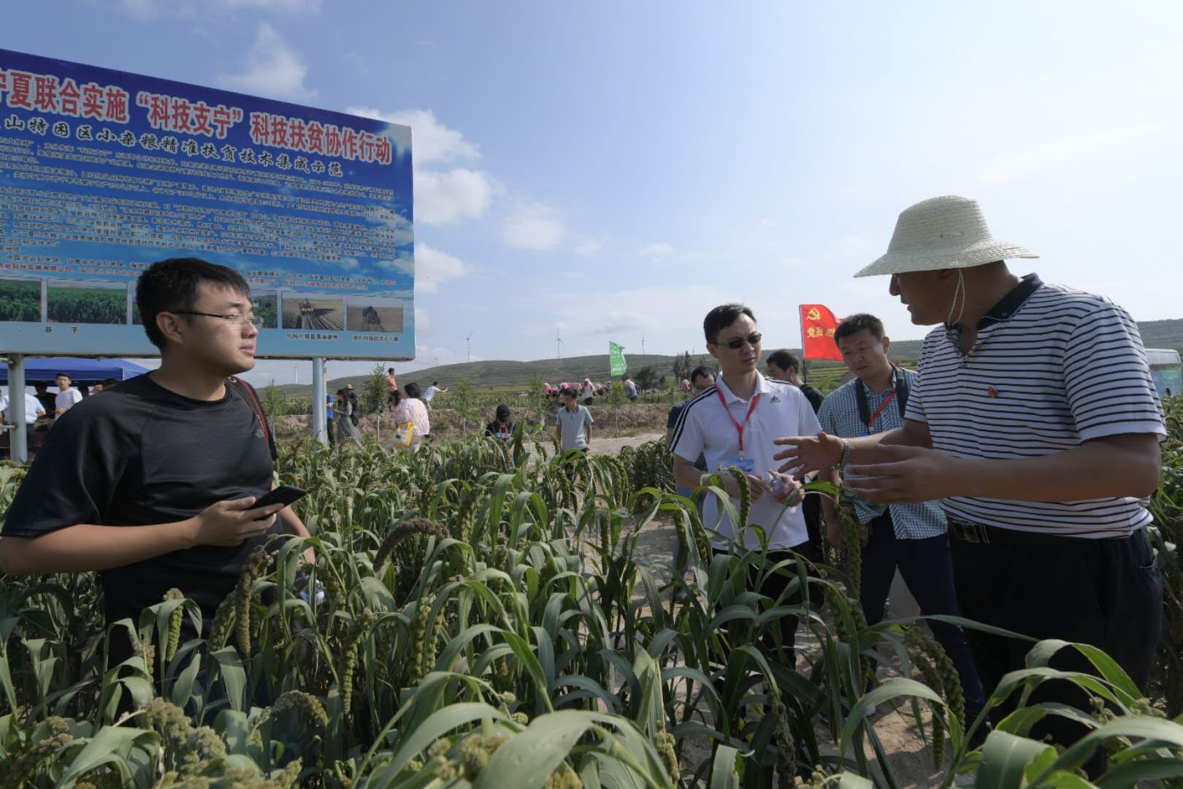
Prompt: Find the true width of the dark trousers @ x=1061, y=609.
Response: About 0.37 m

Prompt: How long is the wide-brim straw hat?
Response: About 0.37 m

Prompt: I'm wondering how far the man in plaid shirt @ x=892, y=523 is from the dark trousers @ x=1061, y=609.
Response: About 1.03 m

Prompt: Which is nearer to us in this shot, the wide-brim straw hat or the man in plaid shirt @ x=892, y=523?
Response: The wide-brim straw hat

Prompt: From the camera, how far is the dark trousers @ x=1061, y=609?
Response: About 1.40 m

